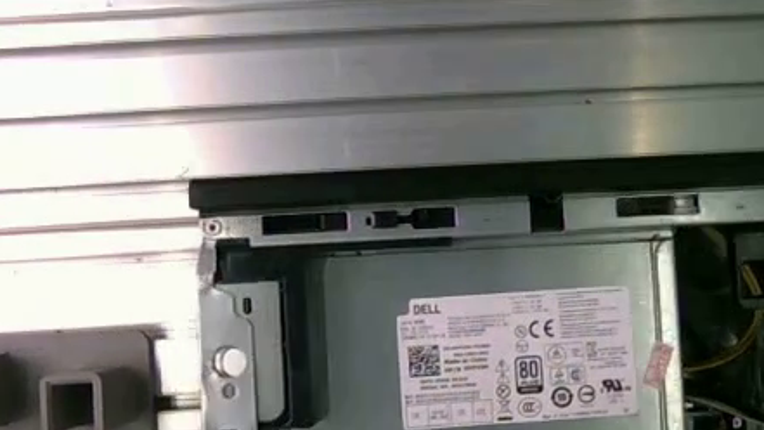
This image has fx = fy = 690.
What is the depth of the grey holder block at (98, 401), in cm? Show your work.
Actual size ≈ 5.0 cm
Endpoints: (40, 405), (138, 399)
Size in pixels = √((138 - 40)² + (405 - 399)²) = 98 px
Depth = focal length · actual size / size in pixels = 690 · 5.0 / 98 = 35.2 cm
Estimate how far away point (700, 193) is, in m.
0.22
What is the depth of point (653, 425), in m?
0.23
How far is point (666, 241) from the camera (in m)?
0.23
